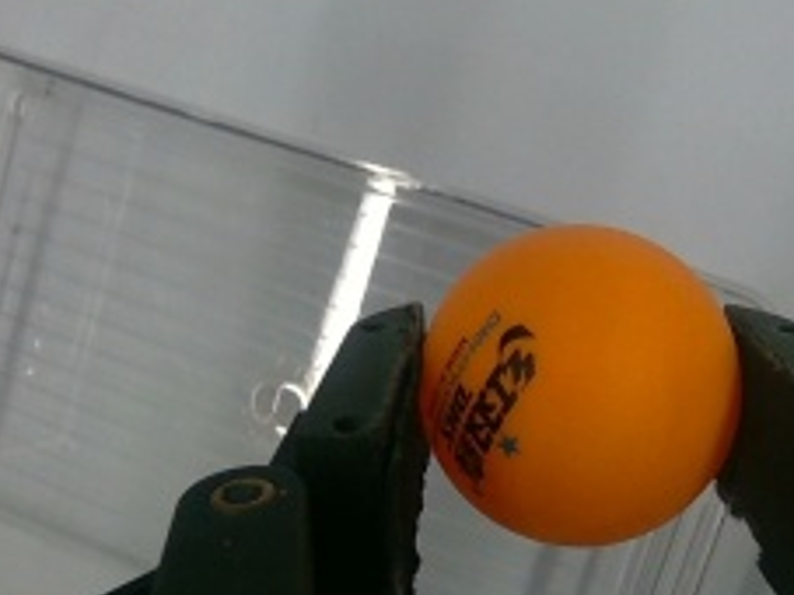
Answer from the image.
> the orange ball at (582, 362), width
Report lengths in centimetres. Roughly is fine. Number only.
3
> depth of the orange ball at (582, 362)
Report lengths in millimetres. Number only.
74
